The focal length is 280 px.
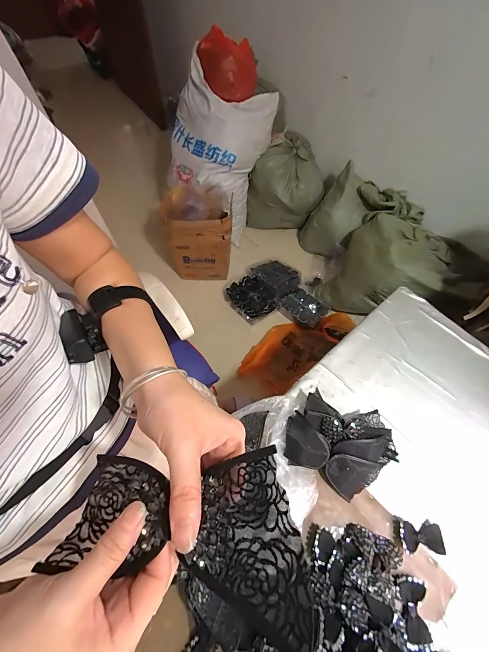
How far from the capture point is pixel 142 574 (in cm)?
20.0

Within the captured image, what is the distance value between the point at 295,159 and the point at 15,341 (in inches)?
68.48

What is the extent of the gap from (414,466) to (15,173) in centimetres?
78.3

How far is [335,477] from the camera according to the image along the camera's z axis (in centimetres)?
56.4

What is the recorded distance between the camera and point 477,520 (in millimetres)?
549

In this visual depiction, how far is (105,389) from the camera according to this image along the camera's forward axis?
1.111 feet

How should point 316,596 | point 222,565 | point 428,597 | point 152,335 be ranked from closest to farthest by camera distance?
point 222,565
point 152,335
point 316,596
point 428,597

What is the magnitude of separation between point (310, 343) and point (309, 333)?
0.071 metres

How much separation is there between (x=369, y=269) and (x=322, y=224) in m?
0.458

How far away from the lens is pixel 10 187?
207mm

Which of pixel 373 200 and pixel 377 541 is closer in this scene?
pixel 377 541

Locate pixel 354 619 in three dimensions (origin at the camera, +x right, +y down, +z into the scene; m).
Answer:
(0.172, 0.450, 0.429)

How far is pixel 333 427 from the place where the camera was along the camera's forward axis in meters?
0.594

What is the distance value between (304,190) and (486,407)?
1.425 metres

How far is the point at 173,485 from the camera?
0.195 meters

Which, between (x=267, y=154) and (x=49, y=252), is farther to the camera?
(x=267, y=154)

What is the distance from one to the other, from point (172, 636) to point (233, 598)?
1.534 ft

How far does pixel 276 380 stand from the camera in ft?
4.316

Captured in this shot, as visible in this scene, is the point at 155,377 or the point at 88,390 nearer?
the point at 155,377

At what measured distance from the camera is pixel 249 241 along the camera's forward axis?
6.173ft

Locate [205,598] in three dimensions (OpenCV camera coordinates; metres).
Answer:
(-0.059, 0.426, 0.446)

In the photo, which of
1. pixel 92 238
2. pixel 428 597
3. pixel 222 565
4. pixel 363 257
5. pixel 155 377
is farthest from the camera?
pixel 363 257

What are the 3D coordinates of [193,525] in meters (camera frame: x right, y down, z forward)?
(-0.033, 0.131, 0.187)
